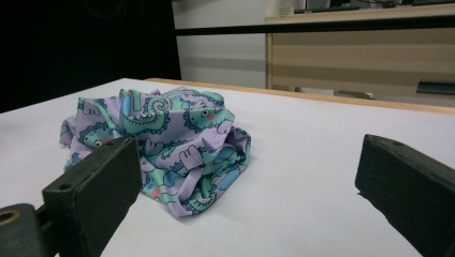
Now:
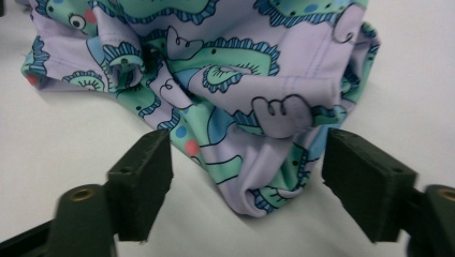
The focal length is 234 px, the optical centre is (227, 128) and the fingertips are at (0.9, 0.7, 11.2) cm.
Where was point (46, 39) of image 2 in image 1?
[80, 152]
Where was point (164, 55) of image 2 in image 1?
[144, 153]
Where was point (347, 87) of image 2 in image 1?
[239, 157]
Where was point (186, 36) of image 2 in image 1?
[154, 141]
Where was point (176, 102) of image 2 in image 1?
[147, 169]
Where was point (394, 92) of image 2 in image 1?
[267, 159]
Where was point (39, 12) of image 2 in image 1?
[79, 141]
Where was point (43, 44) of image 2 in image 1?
[78, 154]
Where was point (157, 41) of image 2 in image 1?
[140, 146]
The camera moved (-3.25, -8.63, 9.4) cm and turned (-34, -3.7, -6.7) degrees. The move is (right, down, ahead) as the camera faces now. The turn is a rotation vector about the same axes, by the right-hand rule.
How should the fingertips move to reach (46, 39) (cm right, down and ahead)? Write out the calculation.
In image 1: (80, 152)
Lens distortion: small
Corrected for the turn = (80, 152) rotated by (34, 3.7, 6.7) degrees = (87, -15)
Shift in y = -15 - 39 = -54 px
Pixels from centre = -15 - 128 = -143 px
Depth = (focal length · move down - pixels from centre · move ahead) / shift = (234 · (-8.63) - (-143) · 9.4) / (-54) = (-2019.42 - (-1344.2)) / (-54) = -675.22 / (-54) = 12.5 cm
Right of the camera = (x - centre x) · depth / focal length = (46 - 227) · 12.5 / 234 = -9.7 cm
Down from the camera = (y - centre y) · depth / focal length = (39 - 128) · 12.5 / 234 = -4.8 cm
From the fingertips = (right, down, depth) - fingertips = (-9.7, -4.8, 12.5) - (0.9, 0.7, 11.2) = (-10.6, -5.5, 1.3) cm
Between the fingers? no
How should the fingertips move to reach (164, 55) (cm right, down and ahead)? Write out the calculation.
In image 1: (144, 153)
Lens distortion: small
Corrected for the turn = (144, 153) rotated by (34, 3.7, 6.7) degrees = (157, -5)
Shift in y = -5 - 55 = -60 px
Pixels from centre = -5 - 128 = -133 px
Depth = (focal length · move down - pixels from centre · move ahead) / shift = (234 · (-8.63) - (-133) · 9.4) / (-60) = (-2019.42 - (-1250.2)) / (-60) = -769.22 / (-60) = 12.8 cm
Right of the camera = (x - centre x) · depth / focal length = (164 - 227) · 12.8 / 234 = -3.4 cm
Down from the camera = (y - centre y) · depth / focal length = (55 - 128) · 12.8 / 234 = -4.0 cm
From the fingertips = (right, down, depth) - fingertips = (-3.4, -4.0, 12.8) - (0.9, 0.7, 11.2) = (-4.3, -4.7, 1.6) cm
Between the fingers? no
